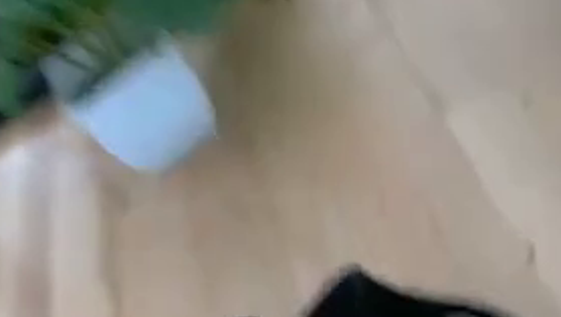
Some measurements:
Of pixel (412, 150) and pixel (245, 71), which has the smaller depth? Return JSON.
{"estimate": "pixel (412, 150)"}
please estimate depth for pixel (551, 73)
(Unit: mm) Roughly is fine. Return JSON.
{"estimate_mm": 307}
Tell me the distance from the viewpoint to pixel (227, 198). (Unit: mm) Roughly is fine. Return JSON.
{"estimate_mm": 351}
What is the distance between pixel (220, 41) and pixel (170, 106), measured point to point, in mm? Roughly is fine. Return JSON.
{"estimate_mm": 107}
